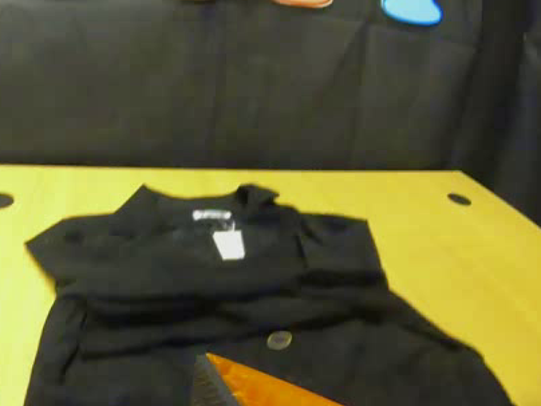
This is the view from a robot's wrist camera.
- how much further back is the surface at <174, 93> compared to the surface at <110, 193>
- Relative to the surface at <110, 193>, the surface at <174, 93> is further back by 11.8 cm.
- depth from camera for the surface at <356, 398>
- The surface at <356, 398> sits 31.4 cm from the camera.
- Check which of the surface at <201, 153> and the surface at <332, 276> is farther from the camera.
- Comparing how far the surface at <201, 153> and the surface at <332, 276> are from the camera, the farther is the surface at <201, 153>.
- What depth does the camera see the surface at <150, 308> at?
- Looking through the camera, the surface at <150, 308> is about 33.3 cm away.
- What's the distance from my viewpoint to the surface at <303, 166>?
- Relative to the camera, the surface at <303, 166> sits at a depth of 88.7 cm.
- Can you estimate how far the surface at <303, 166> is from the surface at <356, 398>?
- The surface at <356, 398> and the surface at <303, 166> are 62.9 cm apart.
